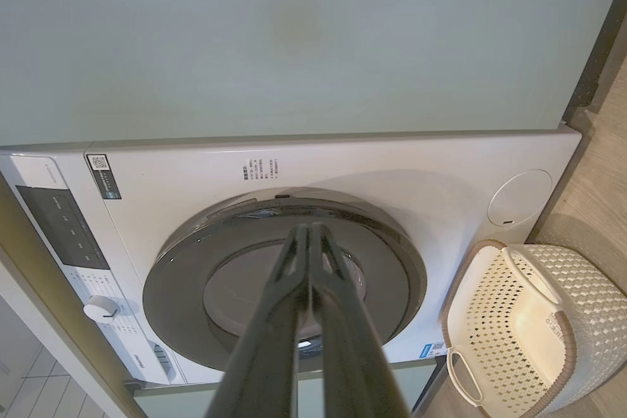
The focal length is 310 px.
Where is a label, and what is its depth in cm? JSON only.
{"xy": [95, 158], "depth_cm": 36.1}
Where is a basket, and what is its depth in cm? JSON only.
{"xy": [541, 322], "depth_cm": 54.8}
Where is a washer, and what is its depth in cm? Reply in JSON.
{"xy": [163, 215], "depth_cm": 41.8}
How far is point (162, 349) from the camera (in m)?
0.606
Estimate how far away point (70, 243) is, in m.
0.434
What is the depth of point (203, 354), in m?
0.586
